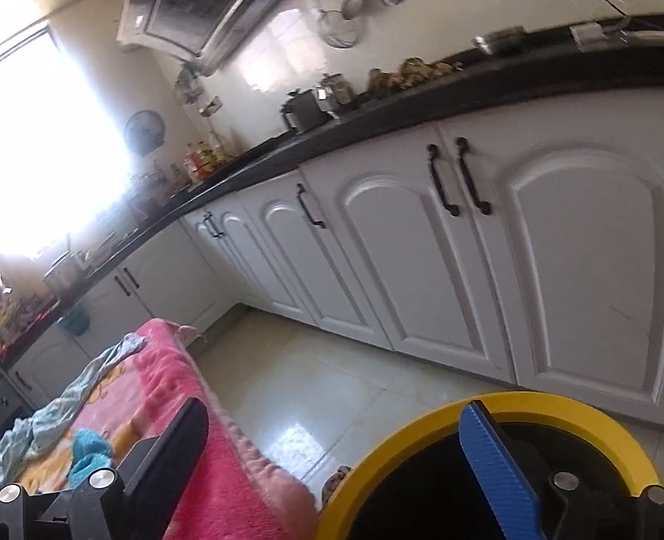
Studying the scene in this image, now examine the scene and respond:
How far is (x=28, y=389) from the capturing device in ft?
4.31

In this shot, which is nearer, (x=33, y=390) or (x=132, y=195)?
(x=33, y=390)

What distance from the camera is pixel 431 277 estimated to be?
733mm

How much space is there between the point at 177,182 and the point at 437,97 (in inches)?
85.27

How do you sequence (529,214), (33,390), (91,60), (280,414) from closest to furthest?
1. (529,214)
2. (280,414)
3. (33,390)
4. (91,60)

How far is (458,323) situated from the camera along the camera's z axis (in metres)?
0.76

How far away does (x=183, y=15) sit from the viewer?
126.3cm

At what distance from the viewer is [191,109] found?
2200 millimetres

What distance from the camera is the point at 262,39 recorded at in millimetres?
1371

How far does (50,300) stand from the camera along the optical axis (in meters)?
1.71

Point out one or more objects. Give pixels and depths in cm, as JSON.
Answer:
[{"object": "bin", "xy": [332, 536], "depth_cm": 23.6}, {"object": "blanket", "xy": [212, 518], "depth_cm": 24.0}]

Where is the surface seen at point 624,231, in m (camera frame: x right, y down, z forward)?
(0.384, -0.064, 0.364)

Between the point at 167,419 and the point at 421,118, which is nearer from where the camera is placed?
the point at 167,419

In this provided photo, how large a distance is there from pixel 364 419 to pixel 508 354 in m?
0.50

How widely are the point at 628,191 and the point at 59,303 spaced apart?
82.55 inches

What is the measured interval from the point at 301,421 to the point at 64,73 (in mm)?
2717

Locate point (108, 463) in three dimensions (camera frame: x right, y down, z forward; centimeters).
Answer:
(-23.1, 19.0, 28.0)

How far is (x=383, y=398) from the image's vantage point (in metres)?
1.05
